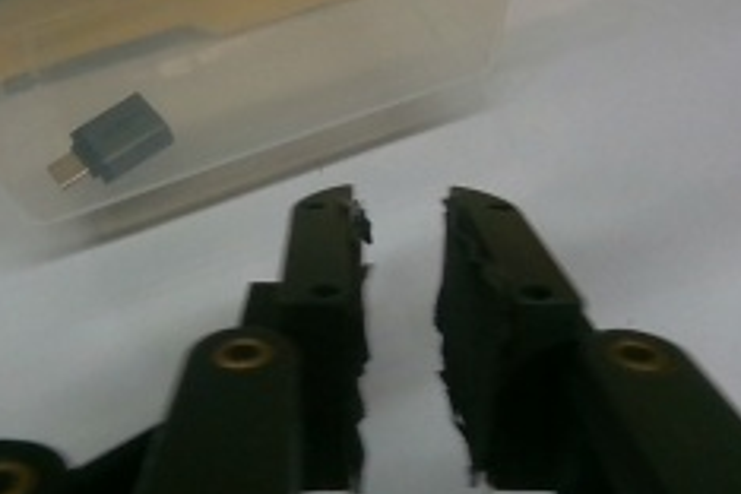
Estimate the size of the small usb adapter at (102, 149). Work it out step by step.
Physical size ≈ 2.7 cm
Edge pixels: (56, 178), (158, 114)
Size in pixels = √((158 - 56)² + (178 - 114)²) = 120 px
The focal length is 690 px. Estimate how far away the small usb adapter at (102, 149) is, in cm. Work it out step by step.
Distance = focal length · physical size / size in pixels = 690 · 2.7 / 120 = 15.5 cm
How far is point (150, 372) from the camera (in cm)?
15.2
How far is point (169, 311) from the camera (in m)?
0.160
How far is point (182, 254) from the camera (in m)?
0.168
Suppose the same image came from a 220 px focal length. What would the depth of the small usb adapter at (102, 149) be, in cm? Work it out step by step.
Distance = focal length · physical size / size in pixels = 220 · 2.7 / 120 = 5.0 cm
